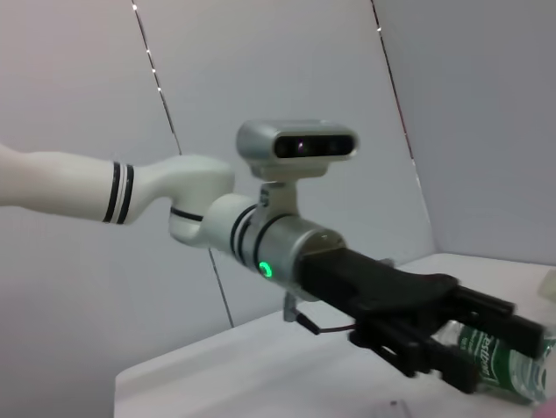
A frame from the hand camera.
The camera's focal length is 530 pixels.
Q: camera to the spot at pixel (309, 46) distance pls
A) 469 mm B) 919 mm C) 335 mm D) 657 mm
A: B
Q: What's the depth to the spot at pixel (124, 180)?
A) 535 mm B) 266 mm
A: A
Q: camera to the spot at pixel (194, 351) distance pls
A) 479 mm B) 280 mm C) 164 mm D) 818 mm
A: D
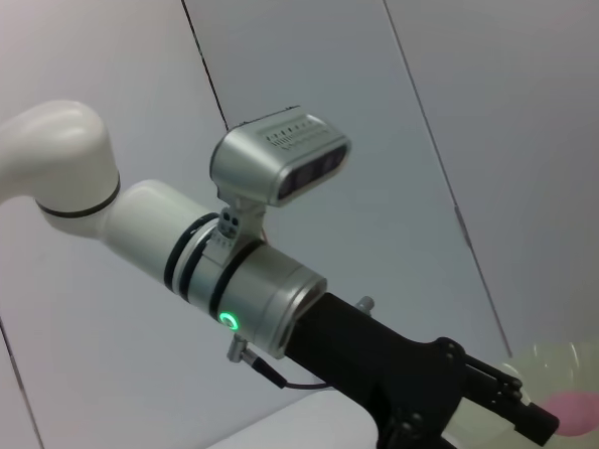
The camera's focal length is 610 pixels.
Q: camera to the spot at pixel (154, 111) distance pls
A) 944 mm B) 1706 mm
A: A
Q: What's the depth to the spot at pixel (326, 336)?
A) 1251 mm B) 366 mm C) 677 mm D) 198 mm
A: B
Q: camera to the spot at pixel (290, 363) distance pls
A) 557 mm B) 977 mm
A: B
